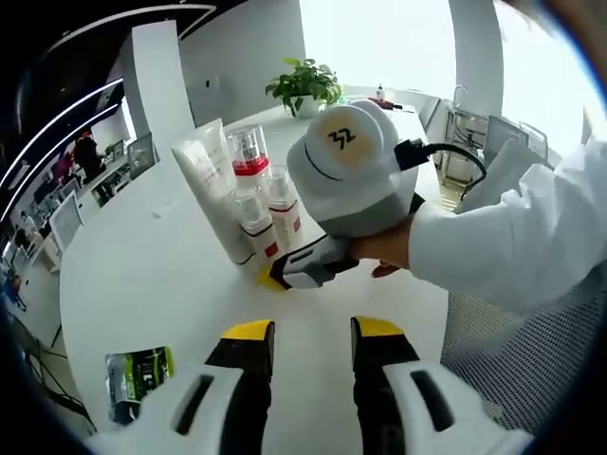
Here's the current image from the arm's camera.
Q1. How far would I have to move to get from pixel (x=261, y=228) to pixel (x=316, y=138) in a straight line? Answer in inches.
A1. 4.8

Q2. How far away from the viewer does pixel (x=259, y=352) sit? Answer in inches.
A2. 2.9

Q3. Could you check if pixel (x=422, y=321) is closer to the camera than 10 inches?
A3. yes

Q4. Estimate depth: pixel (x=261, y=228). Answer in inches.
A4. 7.5

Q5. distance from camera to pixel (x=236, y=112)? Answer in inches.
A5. 101.1

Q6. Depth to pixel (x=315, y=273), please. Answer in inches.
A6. 6.0

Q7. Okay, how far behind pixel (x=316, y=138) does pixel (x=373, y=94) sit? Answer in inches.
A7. 69.7

